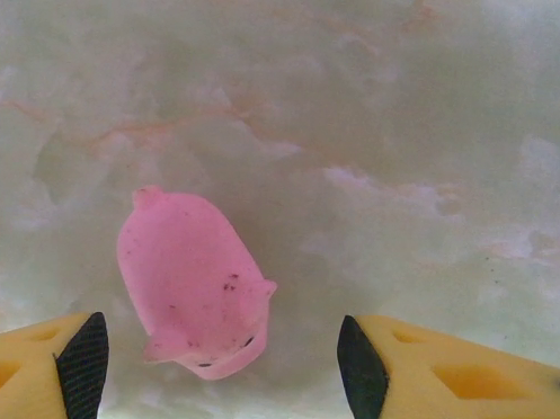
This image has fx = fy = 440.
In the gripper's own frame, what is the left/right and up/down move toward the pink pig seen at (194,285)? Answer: Shift it 0.3 inches to the left and 0.1 inches up.
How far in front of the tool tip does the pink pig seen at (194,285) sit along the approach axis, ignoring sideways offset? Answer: About 0.2 inches along the axis.
